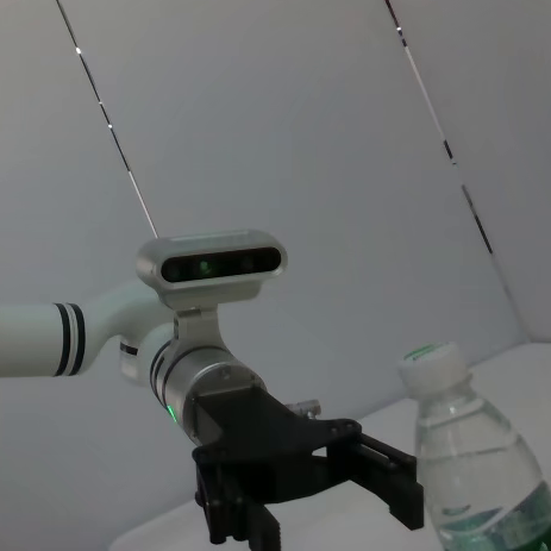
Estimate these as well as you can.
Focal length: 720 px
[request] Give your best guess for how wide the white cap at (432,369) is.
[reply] 0.031 metres.
